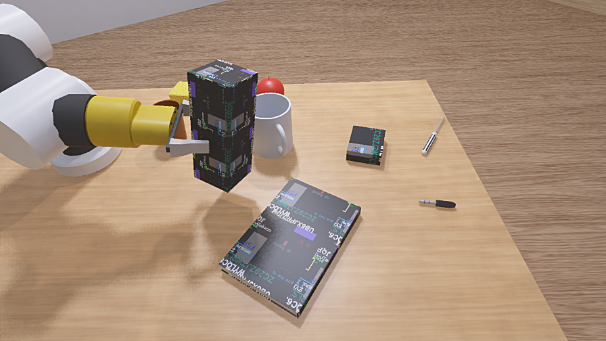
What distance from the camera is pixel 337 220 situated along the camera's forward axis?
1.774 ft

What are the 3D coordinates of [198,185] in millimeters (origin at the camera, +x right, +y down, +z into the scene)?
(-205, 29, 632)

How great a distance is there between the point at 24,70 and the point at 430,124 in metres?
0.754

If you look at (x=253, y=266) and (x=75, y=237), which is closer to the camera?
(x=253, y=266)

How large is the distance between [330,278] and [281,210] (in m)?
0.140

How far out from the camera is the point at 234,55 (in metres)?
2.417

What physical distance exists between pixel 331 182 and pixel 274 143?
0.139 metres

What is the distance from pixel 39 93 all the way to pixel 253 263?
37.2 cm

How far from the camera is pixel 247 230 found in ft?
1.743

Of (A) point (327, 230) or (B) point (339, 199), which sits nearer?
(A) point (327, 230)

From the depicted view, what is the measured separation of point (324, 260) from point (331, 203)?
111 mm

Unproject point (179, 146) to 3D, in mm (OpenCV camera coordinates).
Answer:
(-171, -33, 446)

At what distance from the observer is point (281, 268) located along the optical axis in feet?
1.583

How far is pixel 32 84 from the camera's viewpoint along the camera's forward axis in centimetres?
42.9

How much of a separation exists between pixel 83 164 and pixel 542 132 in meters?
2.022

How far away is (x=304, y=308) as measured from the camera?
1.504 ft

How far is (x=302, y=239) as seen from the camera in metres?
0.517

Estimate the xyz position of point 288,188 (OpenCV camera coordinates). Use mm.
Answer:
(-27, 33, 593)

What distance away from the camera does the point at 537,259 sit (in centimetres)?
120.1

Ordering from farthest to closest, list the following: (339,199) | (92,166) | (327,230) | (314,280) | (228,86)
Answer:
1. (92,166)
2. (339,199)
3. (327,230)
4. (314,280)
5. (228,86)

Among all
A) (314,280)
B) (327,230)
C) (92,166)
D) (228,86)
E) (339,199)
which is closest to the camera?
(228,86)

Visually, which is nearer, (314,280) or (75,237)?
(314,280)

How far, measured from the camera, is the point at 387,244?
1.735ft
